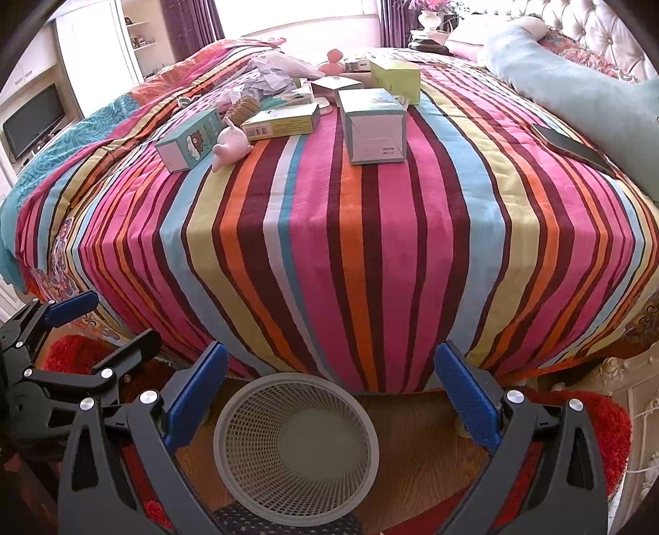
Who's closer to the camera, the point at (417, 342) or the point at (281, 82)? point at (417, 342)
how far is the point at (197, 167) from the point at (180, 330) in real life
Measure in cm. 20.5
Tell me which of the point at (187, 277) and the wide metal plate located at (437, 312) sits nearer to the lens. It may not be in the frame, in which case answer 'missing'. missing
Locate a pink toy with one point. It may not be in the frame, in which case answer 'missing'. (331, 61)
